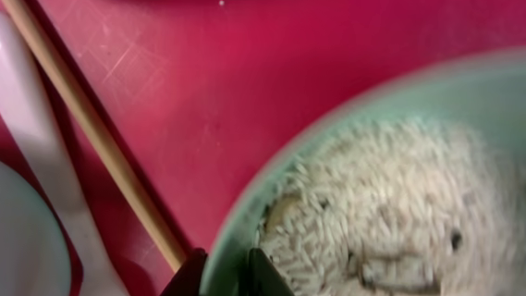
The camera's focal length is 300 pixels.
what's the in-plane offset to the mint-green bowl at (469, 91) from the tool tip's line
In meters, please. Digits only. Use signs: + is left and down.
[-0.070, -0.051]

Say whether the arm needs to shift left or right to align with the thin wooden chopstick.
left

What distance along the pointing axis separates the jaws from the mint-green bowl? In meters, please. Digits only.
0.014

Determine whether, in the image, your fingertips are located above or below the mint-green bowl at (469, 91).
below

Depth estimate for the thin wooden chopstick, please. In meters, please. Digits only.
0.103

